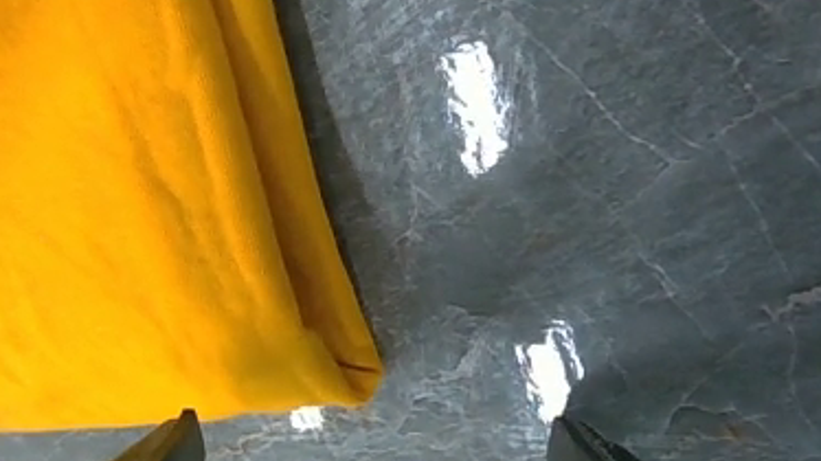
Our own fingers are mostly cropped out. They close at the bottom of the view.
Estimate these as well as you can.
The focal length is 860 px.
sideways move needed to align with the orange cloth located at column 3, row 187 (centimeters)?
left 6.9 cm

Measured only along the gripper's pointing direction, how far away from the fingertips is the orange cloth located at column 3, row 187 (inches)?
~1.6 in

